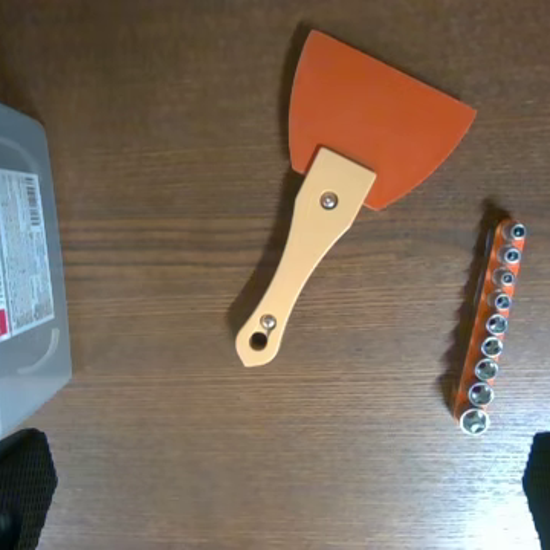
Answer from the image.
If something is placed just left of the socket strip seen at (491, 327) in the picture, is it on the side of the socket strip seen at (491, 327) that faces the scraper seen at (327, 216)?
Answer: yes
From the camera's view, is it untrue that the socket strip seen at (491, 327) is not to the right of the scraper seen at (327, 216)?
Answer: yes
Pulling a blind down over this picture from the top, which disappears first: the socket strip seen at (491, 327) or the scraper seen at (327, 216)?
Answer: the scraper
